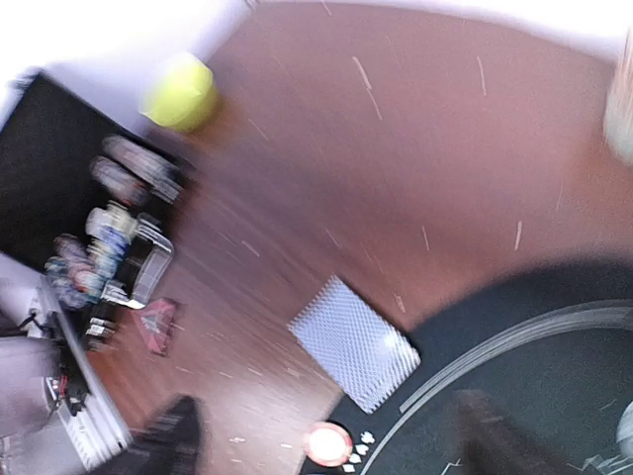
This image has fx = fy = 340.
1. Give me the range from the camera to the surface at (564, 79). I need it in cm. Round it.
25
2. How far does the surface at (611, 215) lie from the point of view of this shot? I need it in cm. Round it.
21
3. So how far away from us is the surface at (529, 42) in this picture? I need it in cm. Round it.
28
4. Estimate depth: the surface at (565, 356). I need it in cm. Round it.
19
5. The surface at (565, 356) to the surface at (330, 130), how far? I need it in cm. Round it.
30
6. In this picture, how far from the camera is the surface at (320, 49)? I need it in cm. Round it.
39
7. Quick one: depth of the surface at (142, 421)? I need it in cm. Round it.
32
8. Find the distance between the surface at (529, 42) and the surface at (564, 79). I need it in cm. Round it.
6
